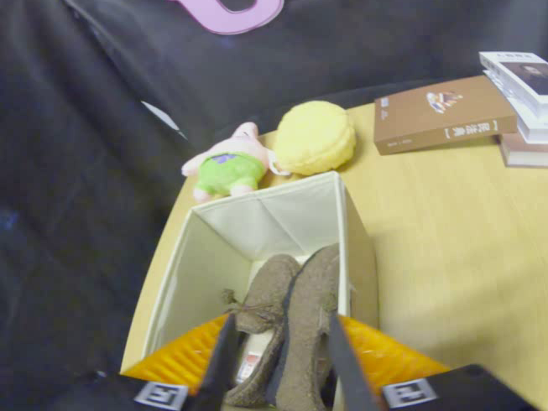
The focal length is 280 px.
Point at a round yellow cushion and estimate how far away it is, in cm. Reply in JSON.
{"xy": [317, 134], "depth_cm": 45.6}
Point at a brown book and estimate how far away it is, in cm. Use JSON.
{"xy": [451, 111], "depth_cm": 39.8}
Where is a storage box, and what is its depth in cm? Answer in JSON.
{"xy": [291, 218], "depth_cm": 33.1}
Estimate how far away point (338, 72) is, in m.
0.691
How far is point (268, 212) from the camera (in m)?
0.329
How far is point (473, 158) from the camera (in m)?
0.388
